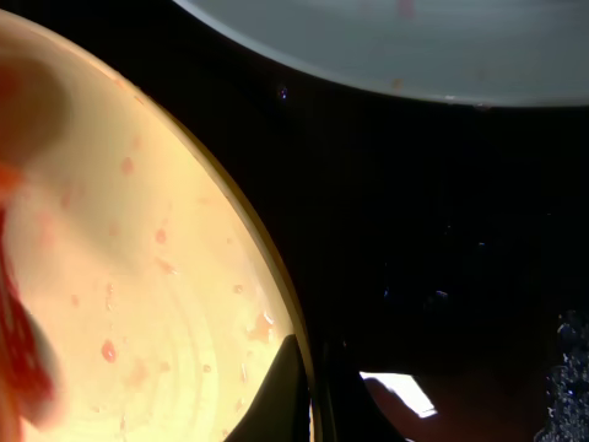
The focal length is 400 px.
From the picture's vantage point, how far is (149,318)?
112 mm

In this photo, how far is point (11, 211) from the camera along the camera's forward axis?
0.386 ft

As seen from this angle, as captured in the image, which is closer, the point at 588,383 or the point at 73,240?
the point at 588,383

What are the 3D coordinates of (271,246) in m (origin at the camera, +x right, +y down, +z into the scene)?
(-0.005, 0.006, 0.095)

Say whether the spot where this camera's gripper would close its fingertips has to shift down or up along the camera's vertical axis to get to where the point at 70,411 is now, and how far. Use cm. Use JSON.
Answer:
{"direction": "down", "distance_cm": 2.7}

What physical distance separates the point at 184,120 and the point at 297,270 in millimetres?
45

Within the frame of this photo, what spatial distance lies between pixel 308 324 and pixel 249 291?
1.7 cm

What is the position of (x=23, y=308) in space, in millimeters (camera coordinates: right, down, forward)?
(-84, 27, 125)

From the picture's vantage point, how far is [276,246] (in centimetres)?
9.5

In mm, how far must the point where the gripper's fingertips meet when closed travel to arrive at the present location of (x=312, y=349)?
5

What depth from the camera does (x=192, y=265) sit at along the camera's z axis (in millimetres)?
104

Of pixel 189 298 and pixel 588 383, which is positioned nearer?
pixel 588 383

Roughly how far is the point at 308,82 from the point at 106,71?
5.2cm

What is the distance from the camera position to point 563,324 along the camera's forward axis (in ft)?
0.263

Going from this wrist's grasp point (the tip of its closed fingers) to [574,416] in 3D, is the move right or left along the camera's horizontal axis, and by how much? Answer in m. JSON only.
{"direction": "right", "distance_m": 0.059}

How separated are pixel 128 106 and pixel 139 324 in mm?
60

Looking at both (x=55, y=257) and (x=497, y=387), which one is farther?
(x=55, y=257)

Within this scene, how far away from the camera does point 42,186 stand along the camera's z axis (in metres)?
0.113

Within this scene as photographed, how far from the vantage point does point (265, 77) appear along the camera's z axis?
0.085 meters

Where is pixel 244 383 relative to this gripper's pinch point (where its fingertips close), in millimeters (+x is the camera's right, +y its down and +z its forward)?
(-15, 8, 10)

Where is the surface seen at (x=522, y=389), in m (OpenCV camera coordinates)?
(0.050, 0.037, 0.086)

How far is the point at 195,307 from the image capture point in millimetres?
106

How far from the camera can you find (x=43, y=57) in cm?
10.2

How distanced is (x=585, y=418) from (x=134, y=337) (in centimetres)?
11.3

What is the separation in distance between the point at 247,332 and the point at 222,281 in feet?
0.047
